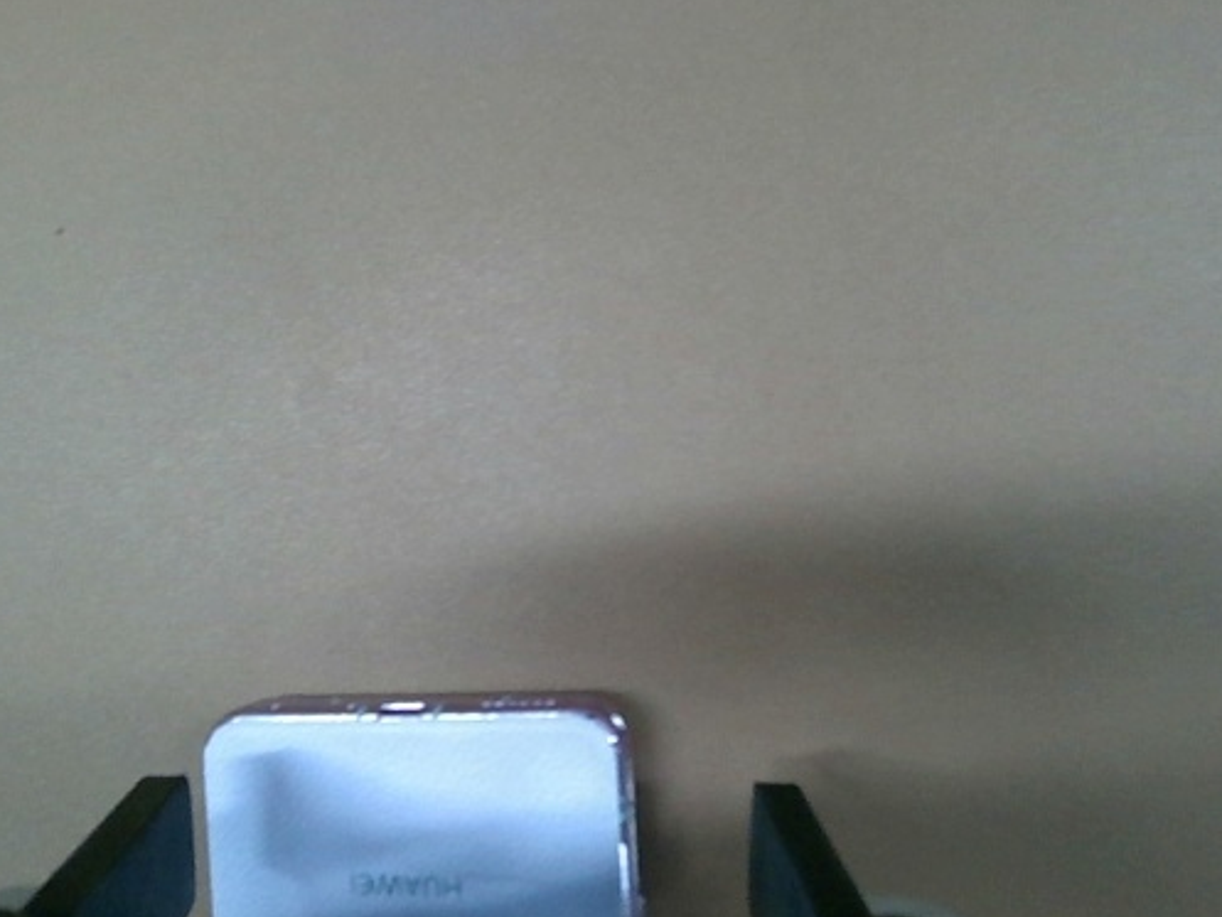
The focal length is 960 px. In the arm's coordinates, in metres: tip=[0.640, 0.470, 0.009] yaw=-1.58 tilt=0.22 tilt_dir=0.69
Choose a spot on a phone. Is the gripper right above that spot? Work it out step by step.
Phone: at (421, 876)
Spot straight below the gripper: (482, 806)
Error right in the picture ≈ -0.010 m
Error up in the picture ≈ -0.012 m
Picture right, in the arm's axes = (cos(yaw), sin(yaw)) = (cos(-1.58), sin(-1.58)) = (-0.009, -1.000)
Picture up, in the arm's axes = (-sin(yaw), cos(yaw)) = (1.000, -0.009)
Move = error right · picture right + error up · picture up = -0.010 · (-0.009, -1.000) + (-0.012) · (1.000, -0.009) = (-0.012, 0.010) m
Goal = tip + move = (0.640, 0.470) + (-0.012, 0.010) = (0.628, 0.480) m
Length of the move = √((-0.012)² + 0.010²) = 0.016 m
Lined up (within 0.02 m)? 0.016 < 0.02, so yes
